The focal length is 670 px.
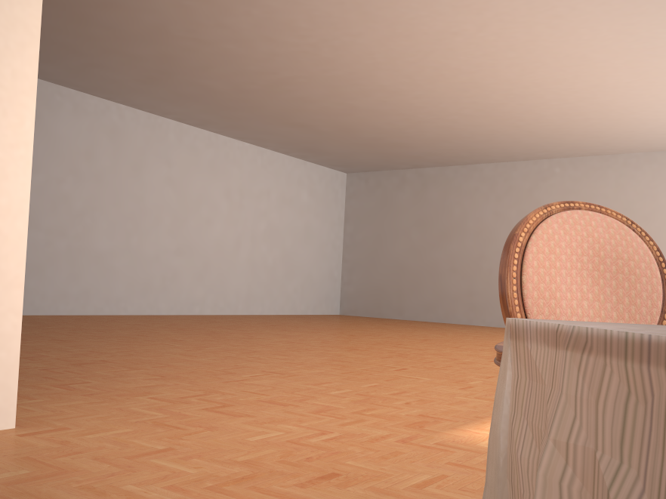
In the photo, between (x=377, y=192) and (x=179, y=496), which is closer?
(x=179, y=496)

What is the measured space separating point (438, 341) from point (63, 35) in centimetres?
691

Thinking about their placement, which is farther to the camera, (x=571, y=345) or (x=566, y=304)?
(x=566, y=304)

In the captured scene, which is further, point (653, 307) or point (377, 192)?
point (377, 192)

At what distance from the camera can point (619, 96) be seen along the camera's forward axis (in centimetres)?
1084

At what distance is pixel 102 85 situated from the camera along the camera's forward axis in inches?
453

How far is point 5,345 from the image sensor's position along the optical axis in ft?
9.64

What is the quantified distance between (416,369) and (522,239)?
16.2 ft

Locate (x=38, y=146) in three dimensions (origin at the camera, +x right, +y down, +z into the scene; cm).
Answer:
(-499, -176, 1128)

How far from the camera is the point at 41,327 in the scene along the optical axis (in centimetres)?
875

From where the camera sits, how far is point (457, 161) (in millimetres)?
16661

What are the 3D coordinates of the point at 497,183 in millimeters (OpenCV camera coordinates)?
(3996, -1614, 16493)

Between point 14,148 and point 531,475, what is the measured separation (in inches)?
112

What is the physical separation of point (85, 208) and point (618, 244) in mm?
11749

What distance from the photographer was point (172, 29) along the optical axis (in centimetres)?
881

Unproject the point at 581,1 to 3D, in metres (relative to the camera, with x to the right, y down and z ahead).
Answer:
(2.73, -2.72, 7.53)

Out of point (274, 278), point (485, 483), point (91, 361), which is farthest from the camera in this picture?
point (274, 278)

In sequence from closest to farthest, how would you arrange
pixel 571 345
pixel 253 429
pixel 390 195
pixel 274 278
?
pixel 571 345
pixel 253 429
pixel 274 278
pixel 390 195

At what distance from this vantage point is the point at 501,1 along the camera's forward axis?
761cm

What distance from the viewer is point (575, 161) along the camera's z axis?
15.5 metres

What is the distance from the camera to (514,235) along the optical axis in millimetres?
1447

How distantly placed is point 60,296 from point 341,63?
629 cm

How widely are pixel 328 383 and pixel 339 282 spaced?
13.8 meters
